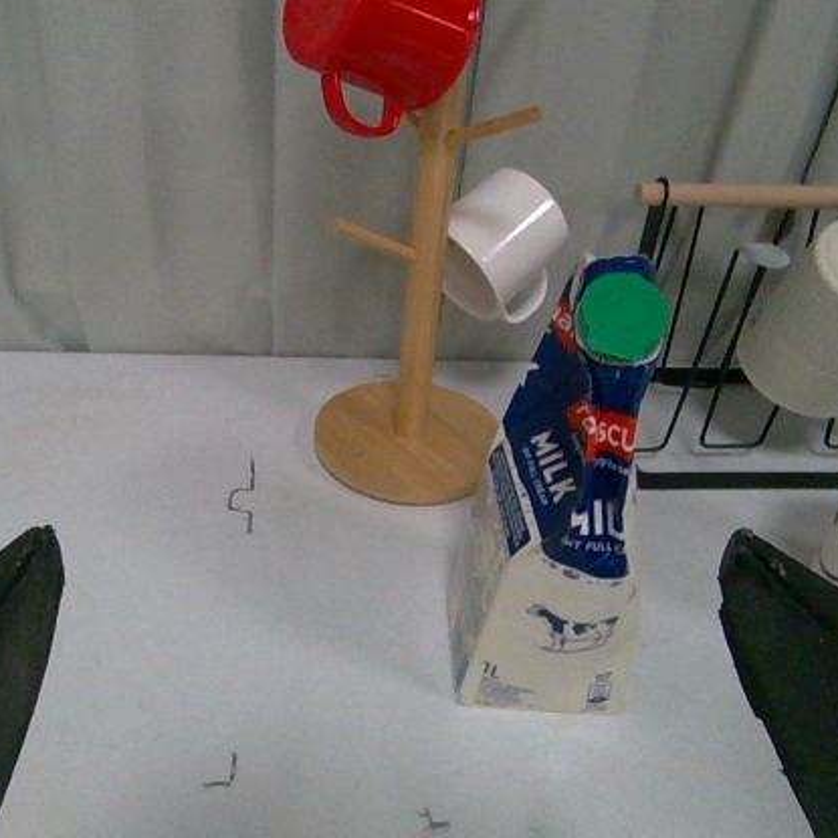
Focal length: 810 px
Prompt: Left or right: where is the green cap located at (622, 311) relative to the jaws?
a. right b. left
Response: a

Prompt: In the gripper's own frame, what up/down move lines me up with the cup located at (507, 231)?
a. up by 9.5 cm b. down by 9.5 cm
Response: b

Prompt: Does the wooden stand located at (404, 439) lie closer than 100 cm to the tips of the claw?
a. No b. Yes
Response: b

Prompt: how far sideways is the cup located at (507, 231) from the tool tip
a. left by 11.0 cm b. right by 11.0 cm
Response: b

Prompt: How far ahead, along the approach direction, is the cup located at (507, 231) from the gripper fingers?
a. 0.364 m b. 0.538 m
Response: a

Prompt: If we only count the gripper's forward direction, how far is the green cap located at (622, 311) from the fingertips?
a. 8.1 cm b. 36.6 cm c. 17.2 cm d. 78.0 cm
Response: c

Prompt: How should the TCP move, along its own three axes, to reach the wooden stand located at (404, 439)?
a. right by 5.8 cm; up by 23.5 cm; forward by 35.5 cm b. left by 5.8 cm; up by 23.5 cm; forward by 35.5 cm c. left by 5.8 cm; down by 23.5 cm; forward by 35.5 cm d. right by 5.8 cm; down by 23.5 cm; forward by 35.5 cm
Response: d

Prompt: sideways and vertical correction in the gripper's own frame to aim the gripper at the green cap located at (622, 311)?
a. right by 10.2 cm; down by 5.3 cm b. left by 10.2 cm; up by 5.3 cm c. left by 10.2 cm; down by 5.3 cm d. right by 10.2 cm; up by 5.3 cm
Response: a

